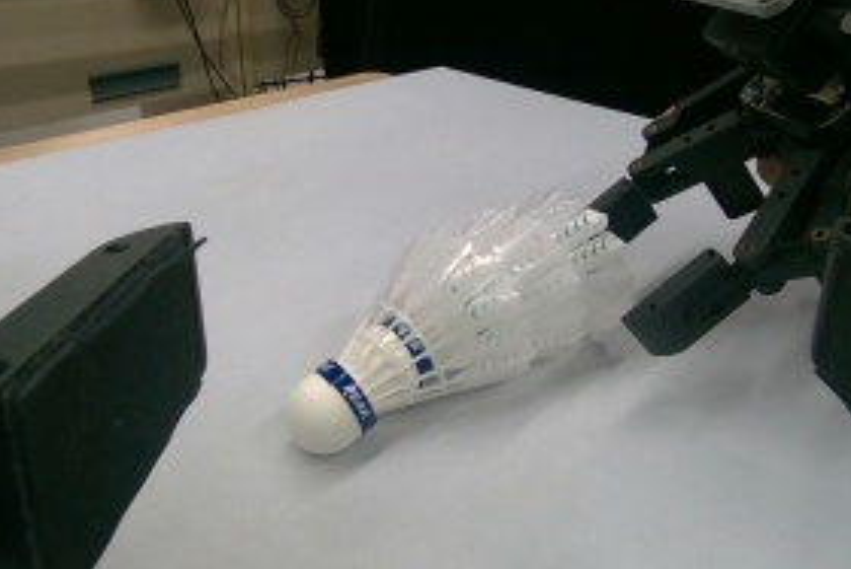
* **the white plastic shuttlecock width:** 0.058 m.
* **the white plastic shuttlecock long side:** 0.123 m.
* **distance from camera to the white plastic shuttlecock:** 0.229 m.
